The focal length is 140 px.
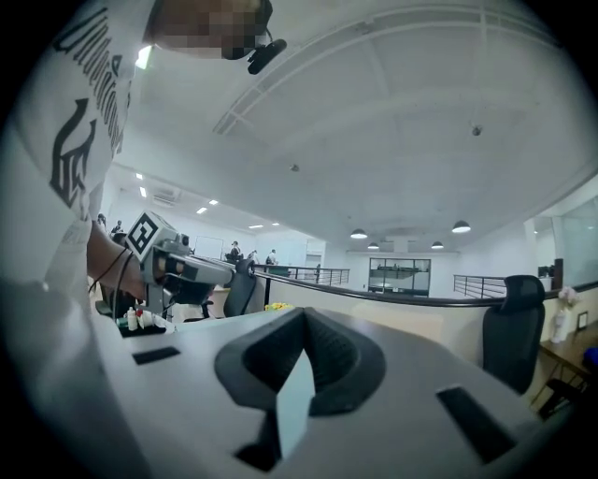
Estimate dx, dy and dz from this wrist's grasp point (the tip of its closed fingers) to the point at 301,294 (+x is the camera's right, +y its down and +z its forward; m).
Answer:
(-0.031, 0.408, 0.959)

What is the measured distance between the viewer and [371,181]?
3.61 m

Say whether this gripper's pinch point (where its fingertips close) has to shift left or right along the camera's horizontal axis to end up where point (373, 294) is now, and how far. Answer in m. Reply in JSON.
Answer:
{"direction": "right", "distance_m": 0.444}

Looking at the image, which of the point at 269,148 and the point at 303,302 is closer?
the point at 303,302

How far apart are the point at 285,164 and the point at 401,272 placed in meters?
7.34

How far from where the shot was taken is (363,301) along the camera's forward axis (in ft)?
2.61

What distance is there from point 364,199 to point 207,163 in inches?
177.59

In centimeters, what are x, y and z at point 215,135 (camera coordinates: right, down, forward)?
(-176.3, -196.5, 209.5)

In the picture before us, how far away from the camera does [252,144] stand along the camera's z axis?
2691 millimetres

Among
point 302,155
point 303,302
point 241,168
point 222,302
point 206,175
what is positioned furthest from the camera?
point 302,155

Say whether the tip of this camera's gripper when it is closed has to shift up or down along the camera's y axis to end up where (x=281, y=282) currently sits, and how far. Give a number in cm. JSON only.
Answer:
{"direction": "down", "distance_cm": 35.5}

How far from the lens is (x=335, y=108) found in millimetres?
1821

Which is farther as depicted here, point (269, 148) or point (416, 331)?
point (269, 148)

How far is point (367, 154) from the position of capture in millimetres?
2776

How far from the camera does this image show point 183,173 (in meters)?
1.83

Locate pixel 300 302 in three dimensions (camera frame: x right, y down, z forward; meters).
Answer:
(-0.045, 0.530, 1.056)

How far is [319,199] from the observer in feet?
15.38

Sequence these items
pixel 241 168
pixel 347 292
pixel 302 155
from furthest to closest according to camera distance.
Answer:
pixel 302 155, pixel 241 168, pixel 347 292

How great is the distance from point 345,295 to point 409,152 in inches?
132.73

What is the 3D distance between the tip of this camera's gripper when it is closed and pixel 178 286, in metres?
0.23

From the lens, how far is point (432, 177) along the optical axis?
2809 millimetres

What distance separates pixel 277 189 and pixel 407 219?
5.24 metres

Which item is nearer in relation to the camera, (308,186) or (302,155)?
(302,155)

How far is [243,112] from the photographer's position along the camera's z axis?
5.699 ft

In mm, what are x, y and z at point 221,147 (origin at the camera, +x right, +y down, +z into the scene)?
(-1659, -1752, 2249)

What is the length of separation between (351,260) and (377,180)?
466.3cm

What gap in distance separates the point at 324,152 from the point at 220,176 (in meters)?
2.31
